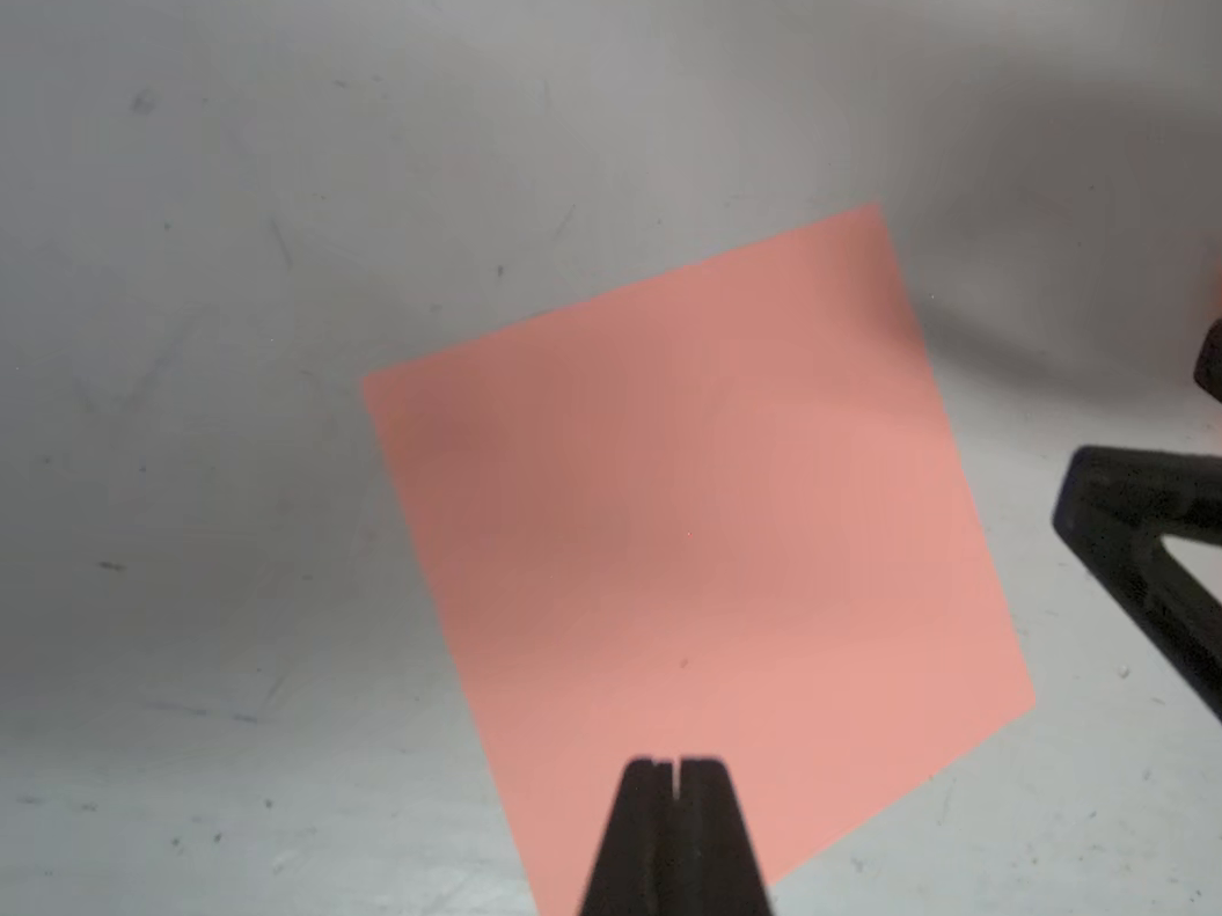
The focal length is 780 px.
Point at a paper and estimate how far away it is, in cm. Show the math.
Position in the image: (697, 515)
Endpoints: (616, 290), (809, 858)
Apparent size = √((809 − 616)² + (858 − 290)²) = 600 px
Real size ≈ 11.6 cm
Depth = focal length × real size / apparent size = 780 × 11.6 / 600 = 15.1 cm
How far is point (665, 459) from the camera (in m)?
0.157
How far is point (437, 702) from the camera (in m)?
0.139
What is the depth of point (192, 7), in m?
0.136
